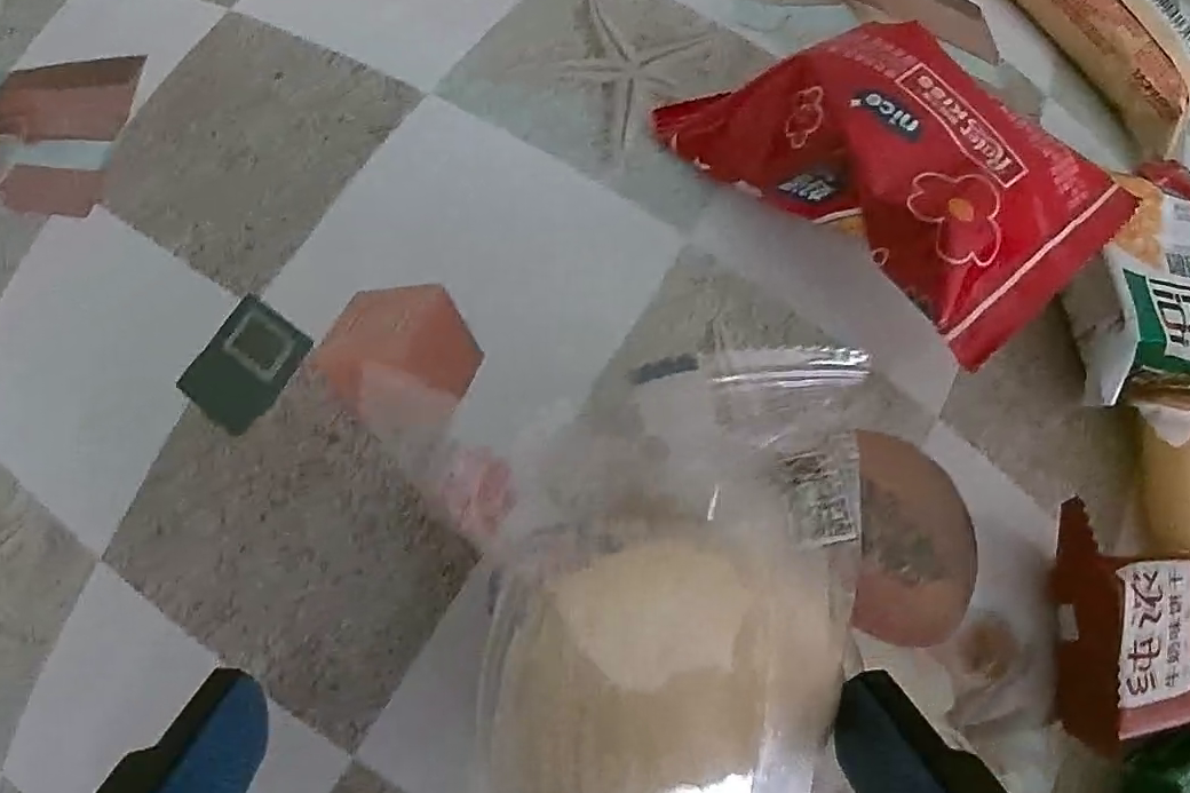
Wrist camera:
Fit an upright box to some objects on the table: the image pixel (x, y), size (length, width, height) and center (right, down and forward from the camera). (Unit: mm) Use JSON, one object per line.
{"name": "red snack bag", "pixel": [982, 216], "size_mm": [75, 70, 44], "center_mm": [65, -50, 130]}

